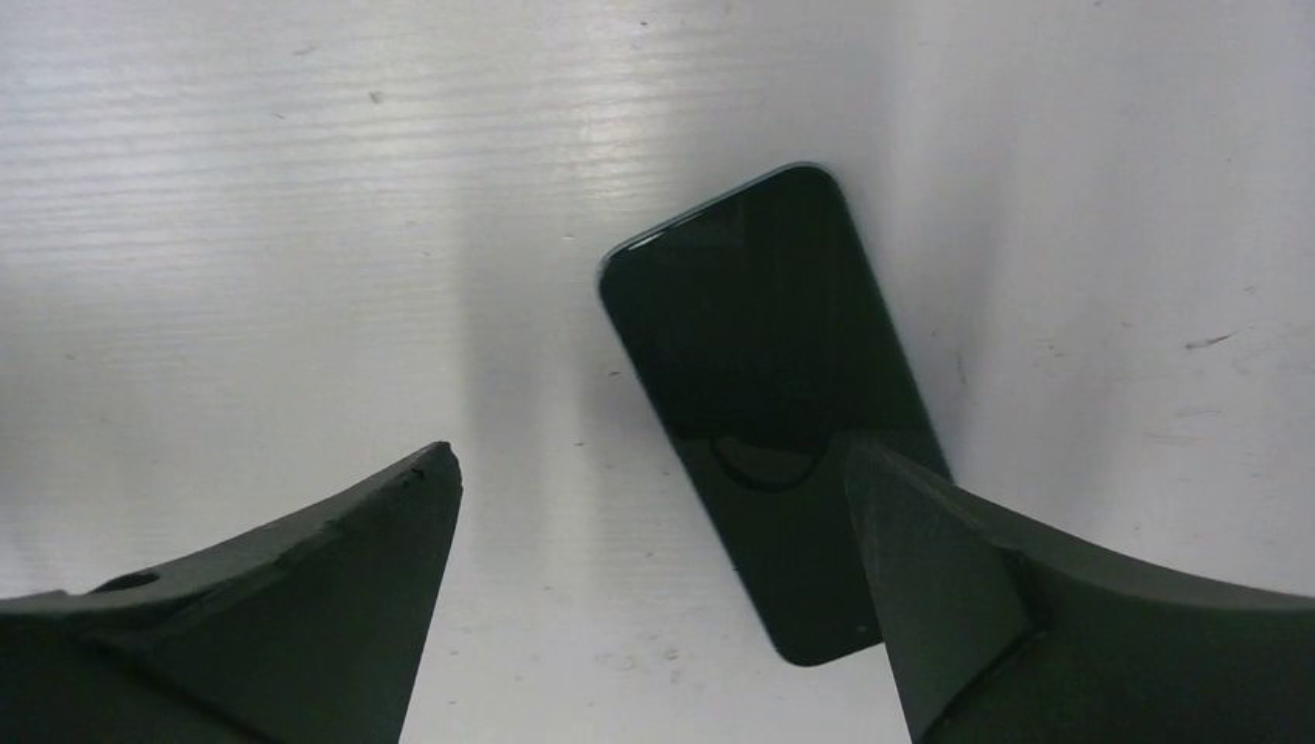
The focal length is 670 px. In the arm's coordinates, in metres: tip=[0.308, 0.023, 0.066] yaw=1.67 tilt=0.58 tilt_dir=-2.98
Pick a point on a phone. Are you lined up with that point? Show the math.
Phone: at (742, 298)
Where the gripper would land: (661, 384)
Offset right in the image ≈ 0.024 m
Offset up in the image ≈ 0.026 m
Image right, in the arm's axes = (cos(yaw), sin(yaw)) = (cos(1.67), sin(1.67)) = (-0.099, 0.995)
Image up, in the arm's axes = (-sin(yaw), cos(yaw)) = (-0.995, -0.099)
Move = offset right × image right + offset up × image up = 0.024 × (-0.099, 0.995) + 0.026 × (-0.995, -0.099) = (-0.028, 0.021) m
New position = tip + move = (0.308, 0.023) + (-0.028, 0.021) = (0.280, 0.044) m
Distance to move = √((-0.028)² + 0.021²) = 0.035 m
Lined up (within 0.02 m)? 0.035 ≥ 0.02, so no
